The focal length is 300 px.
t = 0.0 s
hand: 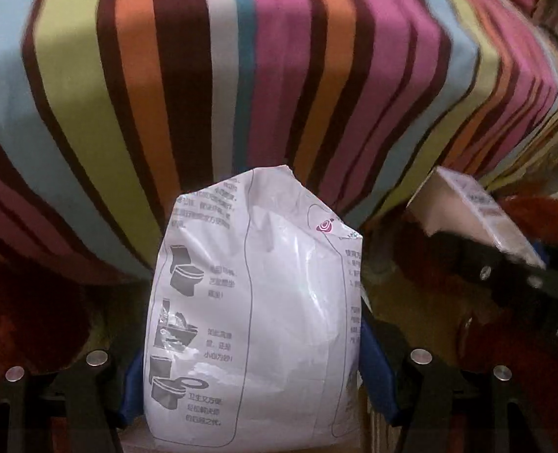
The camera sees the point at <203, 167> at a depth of 0.186 m.
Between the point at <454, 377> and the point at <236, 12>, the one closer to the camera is the point at <454, 377>.
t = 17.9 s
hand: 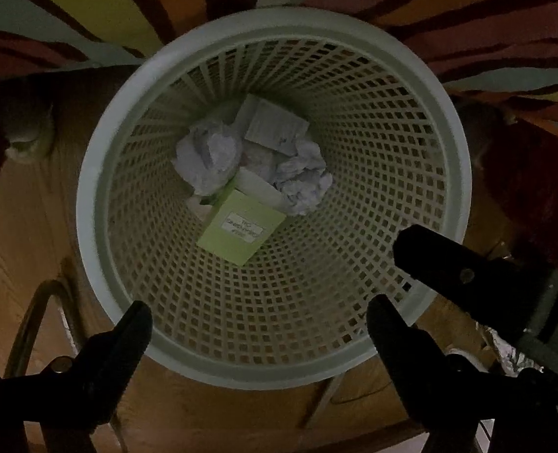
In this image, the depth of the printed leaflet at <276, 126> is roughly 0.304 m.
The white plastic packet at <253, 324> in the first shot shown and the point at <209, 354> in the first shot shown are 0.015 m apart.
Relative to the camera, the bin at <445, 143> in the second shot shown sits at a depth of 0.172 m.
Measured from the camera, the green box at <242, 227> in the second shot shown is 0.282 m away.
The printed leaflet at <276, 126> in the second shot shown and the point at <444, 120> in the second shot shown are 0.184 m apart.
